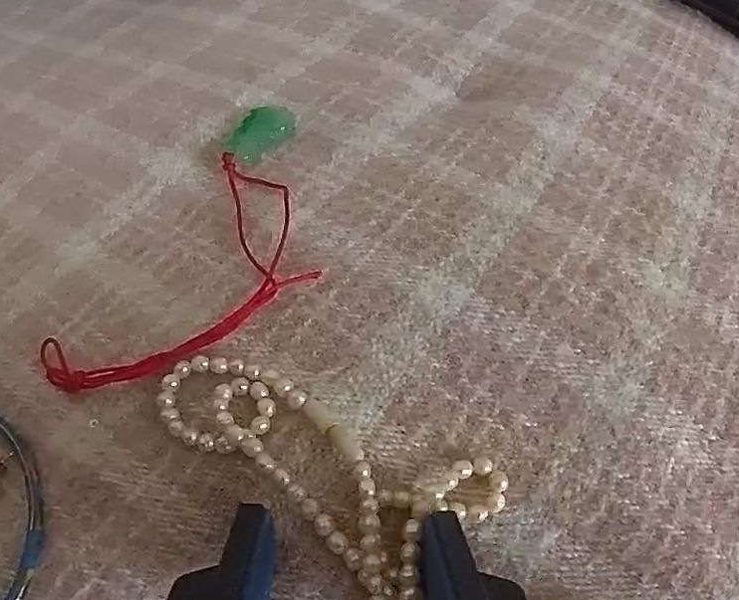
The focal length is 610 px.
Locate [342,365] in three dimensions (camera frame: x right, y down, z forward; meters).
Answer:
(-0.006, 0.015, 0.142)

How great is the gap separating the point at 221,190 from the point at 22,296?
0.07 metres

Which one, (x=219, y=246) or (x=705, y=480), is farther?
(x=219, y=246)

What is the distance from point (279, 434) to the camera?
0.432 ft

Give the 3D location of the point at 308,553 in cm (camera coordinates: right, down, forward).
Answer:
(-1.2, 5.1, 11.6)

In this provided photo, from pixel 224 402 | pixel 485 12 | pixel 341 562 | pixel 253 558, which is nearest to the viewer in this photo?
pixel 253 558

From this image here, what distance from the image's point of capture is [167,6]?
0.844 feet

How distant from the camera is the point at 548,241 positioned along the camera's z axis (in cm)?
16.5

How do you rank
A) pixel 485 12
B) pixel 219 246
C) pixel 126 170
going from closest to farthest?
pixel 219 246 → pixel 126 170 → pixel 485 12

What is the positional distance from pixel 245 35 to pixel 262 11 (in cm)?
2.2

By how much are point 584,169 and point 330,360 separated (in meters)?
0.10

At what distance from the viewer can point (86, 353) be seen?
0.14 m

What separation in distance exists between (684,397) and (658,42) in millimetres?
182

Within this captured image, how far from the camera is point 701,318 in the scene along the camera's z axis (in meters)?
0.15

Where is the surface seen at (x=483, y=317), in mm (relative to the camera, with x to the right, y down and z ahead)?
(28, 4, 149)

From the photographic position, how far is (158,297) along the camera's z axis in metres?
0.15

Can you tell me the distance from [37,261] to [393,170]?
110 millimetres

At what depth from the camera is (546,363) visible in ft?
0.47

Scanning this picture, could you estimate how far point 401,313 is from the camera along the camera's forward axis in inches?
5.91

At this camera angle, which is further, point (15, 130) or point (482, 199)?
point (15, 130)

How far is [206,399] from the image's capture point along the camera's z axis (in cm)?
13.7

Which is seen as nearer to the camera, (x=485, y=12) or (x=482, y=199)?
(x=482, y=199)

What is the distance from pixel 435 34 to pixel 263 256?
0.13 metres
